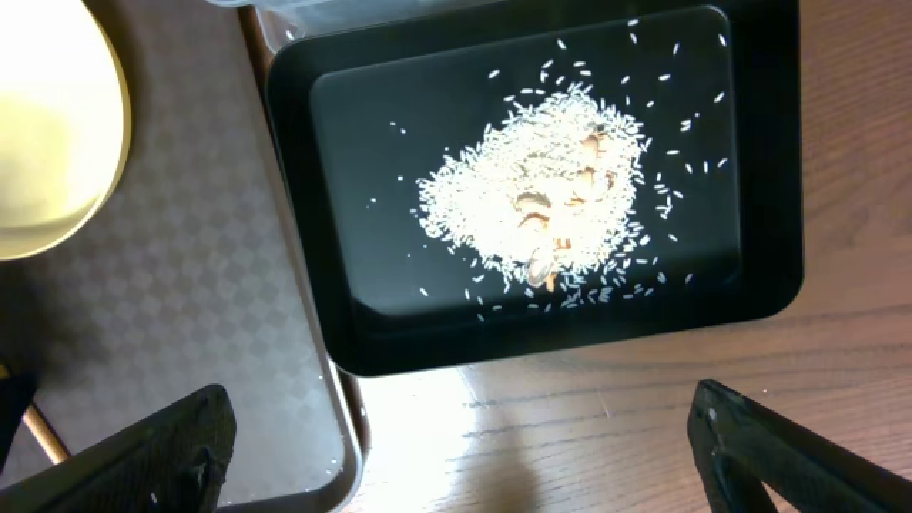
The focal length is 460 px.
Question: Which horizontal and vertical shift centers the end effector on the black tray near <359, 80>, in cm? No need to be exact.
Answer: For a straight-on approach to the black tray near <359, 80>, shift the end effector 6 cm left and 5 cm up.

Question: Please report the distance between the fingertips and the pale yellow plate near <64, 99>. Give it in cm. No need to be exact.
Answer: The separation between the fingertips and the pale yellow plate near <64, 99> measures 32 cm.

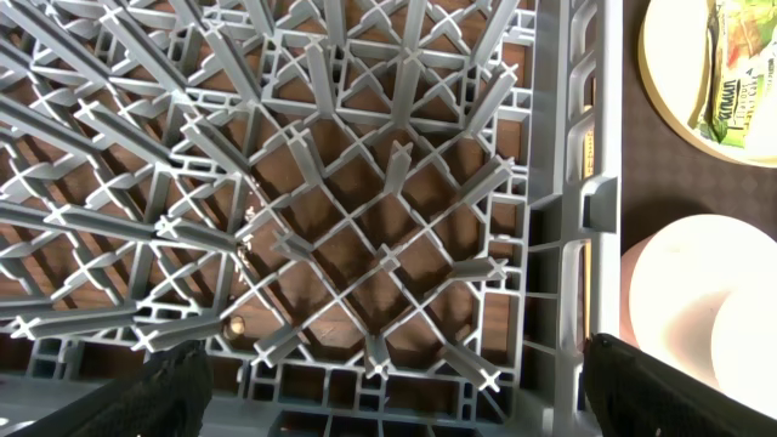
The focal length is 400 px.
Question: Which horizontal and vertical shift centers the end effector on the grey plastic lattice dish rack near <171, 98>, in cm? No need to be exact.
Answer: For a straight-on approach to the grey plastic lattice dish rack near <171, 98>, shift the end effector 15 cm left and 3 cm up.

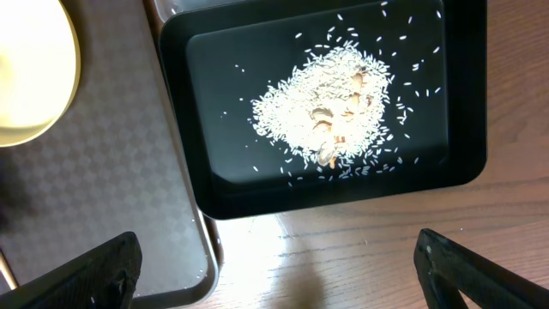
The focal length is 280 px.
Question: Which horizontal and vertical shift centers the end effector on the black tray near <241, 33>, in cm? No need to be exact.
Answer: For a straight-on approach to the black tray near <241, 33>, shift the end effector 3 cm left and 6 cm up.

